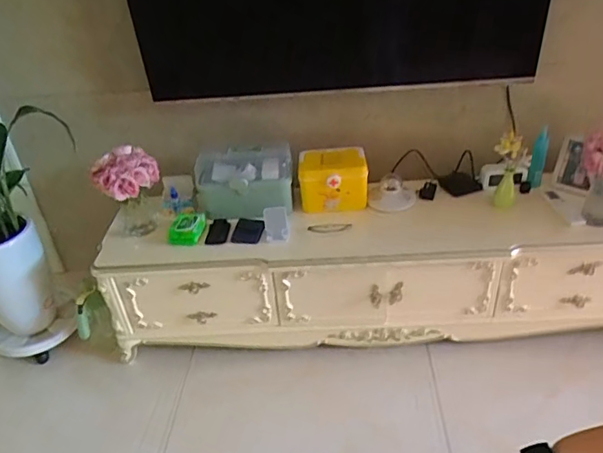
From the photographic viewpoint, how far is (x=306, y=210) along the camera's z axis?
162.3cm

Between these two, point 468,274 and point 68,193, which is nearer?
point 468,274

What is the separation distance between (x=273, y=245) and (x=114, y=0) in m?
0.837

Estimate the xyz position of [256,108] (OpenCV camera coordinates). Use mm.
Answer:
(-145, -383, 1645)

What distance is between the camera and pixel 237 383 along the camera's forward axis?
59.14 inches

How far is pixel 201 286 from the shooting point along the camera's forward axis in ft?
4.913

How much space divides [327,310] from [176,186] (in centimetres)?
61.8

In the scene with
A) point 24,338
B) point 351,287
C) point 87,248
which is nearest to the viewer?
point 351,287

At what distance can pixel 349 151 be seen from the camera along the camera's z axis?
1536 mm

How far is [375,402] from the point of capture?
1.551 m

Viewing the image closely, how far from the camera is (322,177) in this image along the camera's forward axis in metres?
1.539

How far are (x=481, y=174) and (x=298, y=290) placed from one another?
2.335 ft

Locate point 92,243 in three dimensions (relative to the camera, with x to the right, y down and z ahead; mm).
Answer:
(-820, 67, 1985)

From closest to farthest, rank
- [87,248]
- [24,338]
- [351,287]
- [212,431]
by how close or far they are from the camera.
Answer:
[212,431] < [351,287] < [24,338] < [87,248]

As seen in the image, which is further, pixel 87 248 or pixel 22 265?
pixel 87 248

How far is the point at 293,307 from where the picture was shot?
1.551 metres

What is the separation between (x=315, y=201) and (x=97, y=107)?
81.7cm

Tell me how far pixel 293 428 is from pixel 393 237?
2.120 ft

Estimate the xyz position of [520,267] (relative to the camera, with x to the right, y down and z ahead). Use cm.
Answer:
(64.2, 12.0, 148.4)

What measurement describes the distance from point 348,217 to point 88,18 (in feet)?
3.234

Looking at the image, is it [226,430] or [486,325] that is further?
[486,325]

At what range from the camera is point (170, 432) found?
1.328 metres

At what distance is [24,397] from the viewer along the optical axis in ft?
5.178
